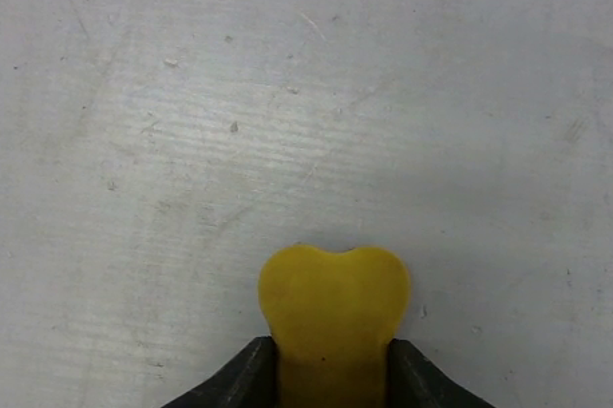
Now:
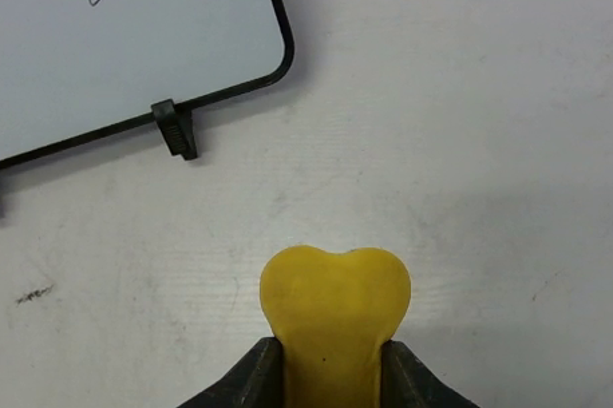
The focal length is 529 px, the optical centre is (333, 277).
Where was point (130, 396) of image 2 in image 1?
out of view
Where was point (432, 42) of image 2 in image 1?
out of view
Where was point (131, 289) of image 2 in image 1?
out of view
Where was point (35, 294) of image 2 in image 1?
out of view
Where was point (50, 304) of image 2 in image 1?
out of view
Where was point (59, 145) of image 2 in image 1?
out of view
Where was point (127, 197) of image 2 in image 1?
out of view
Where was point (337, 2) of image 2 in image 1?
out of view
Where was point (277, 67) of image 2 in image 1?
out of view
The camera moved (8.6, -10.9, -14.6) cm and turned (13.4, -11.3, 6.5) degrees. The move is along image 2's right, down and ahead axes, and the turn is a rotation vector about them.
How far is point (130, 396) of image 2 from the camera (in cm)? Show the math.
Match in image 1: out of view, so can't triangulate
Depth by eye ≈ 31.8 cm
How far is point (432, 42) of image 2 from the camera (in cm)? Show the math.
Match in image 1: out of view, so can't triangulate
Depth by eye ≈ 31.1 cm
